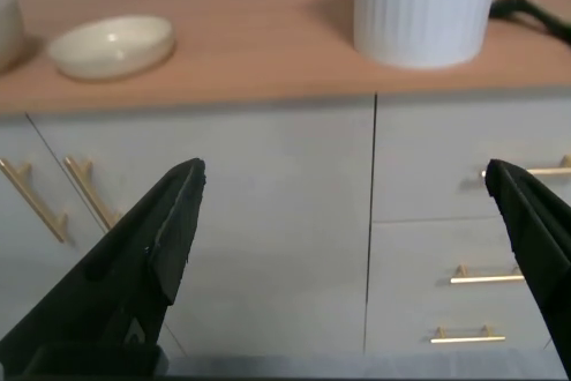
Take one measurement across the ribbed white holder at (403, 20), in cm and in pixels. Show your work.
Real span ~ 13.2 cm
Edge pixels: (353, 20), (487, 20)
Span in the image = 487 - 353 = 134 px
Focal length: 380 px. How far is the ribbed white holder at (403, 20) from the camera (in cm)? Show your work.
Depth = focal length * real span / span in the image = 380 * 13.2 / 134 = 37.4 cm
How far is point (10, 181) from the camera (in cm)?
46.0
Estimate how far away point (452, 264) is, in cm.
59.4
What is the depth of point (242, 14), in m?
0.52
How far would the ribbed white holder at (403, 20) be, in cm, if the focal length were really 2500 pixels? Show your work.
Depth = focal length * real span / span in the image = 2500 * 13.2 / 134 = 246.3 cm
